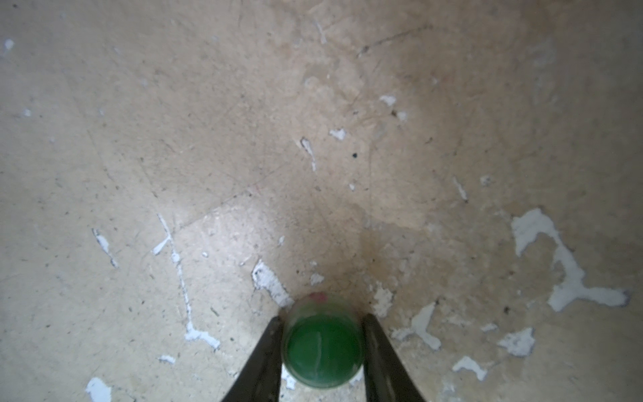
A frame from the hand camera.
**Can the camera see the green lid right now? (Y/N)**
Y.

